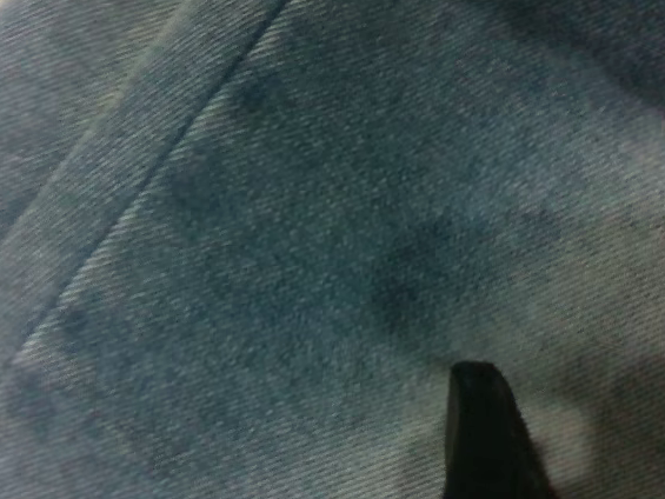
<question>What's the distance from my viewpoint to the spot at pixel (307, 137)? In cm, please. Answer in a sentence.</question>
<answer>Relative to the camera, the spot at pixel (307, 137) sits at a depth of 13.9 cm.</answer>
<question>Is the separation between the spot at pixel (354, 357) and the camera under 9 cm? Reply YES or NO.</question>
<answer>NO.</answer>
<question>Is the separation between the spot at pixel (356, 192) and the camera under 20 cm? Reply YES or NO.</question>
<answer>YES.</answer>
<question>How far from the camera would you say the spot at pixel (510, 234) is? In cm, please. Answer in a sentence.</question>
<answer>The spot at pixel (510, 234) is at a depth of 13.6 cm.</answer>
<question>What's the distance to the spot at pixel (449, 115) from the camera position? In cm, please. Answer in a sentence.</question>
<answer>The spot at pixel (449, 115) appears at a camera distance of 13.8 cm.</answer>
